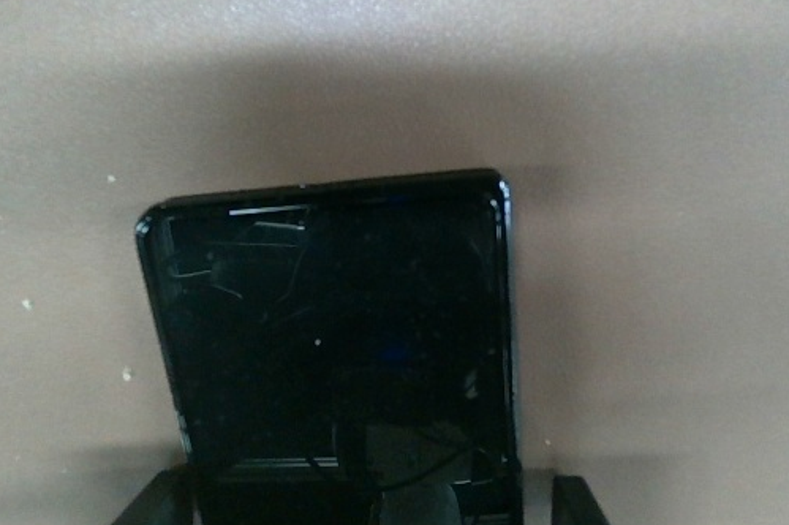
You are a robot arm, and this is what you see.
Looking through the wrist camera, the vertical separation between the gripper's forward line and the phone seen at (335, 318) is 5.4cm up.
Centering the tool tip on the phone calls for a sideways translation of 0.6cm left.
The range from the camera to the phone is 12.0cm.
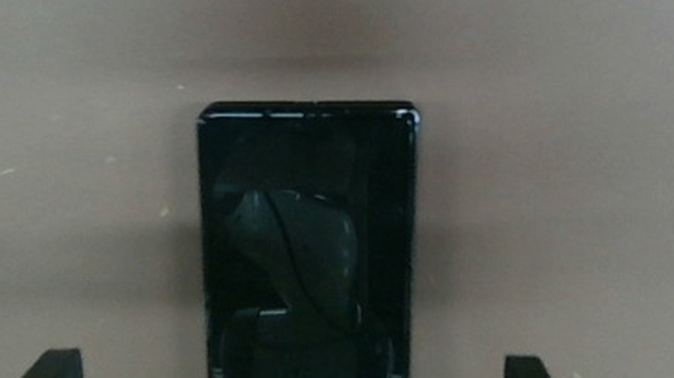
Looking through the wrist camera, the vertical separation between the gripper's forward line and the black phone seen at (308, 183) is 2.9cm up.
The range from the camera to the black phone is 22.9cm.
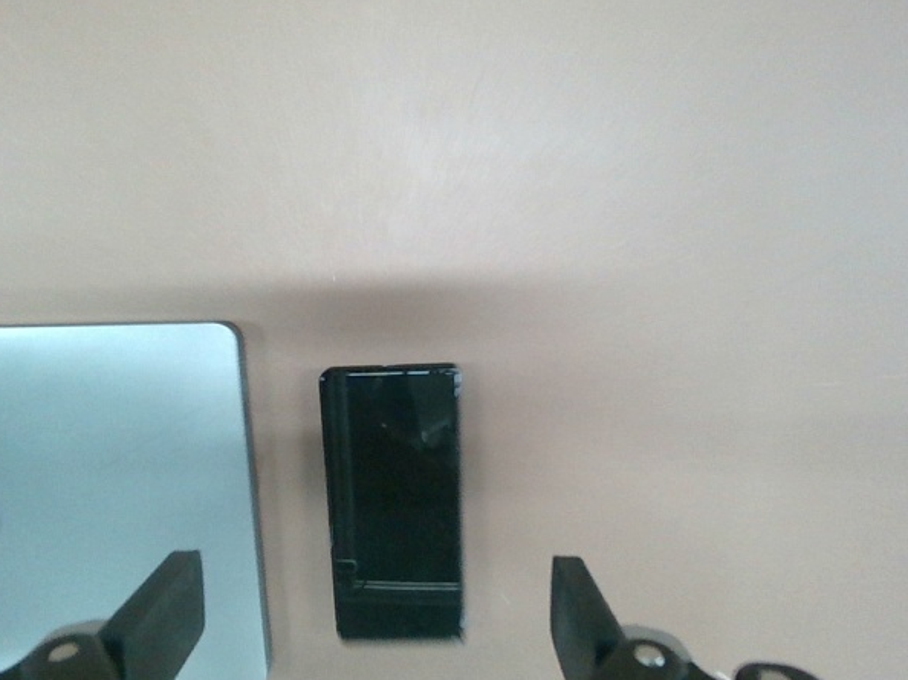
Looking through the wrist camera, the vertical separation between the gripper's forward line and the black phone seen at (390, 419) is 1.2cm up.
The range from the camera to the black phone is 29.5cm.
